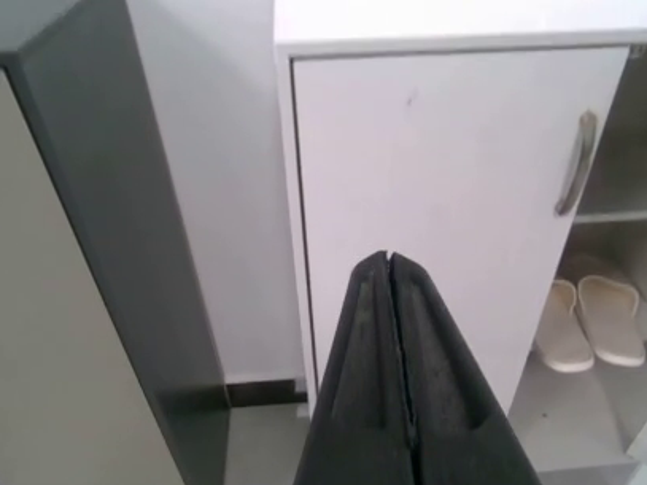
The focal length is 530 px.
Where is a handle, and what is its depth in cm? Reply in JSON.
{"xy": [587, 121], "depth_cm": 39.1}
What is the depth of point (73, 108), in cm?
40.7
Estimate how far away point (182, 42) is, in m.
0.579
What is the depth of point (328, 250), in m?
0.452
